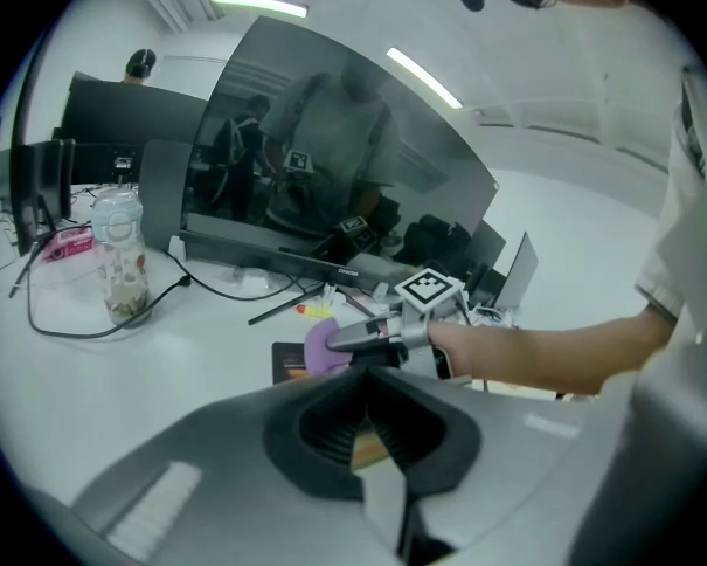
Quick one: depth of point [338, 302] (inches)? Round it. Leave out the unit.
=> 16
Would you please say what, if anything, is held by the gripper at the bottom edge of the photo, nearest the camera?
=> Nothing clearly visible in its jaws
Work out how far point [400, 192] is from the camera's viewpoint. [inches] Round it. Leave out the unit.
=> 12
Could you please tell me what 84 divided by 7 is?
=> 84 divided by 7 is 12.
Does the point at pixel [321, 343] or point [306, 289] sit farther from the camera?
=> point [306, 289]
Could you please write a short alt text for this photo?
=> A wide-angle view of a white desk with a large dark monitor, a patterned bottle, cables and a person's arm reaching in with a gripper device.
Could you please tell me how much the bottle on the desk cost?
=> Can't tell from the photo
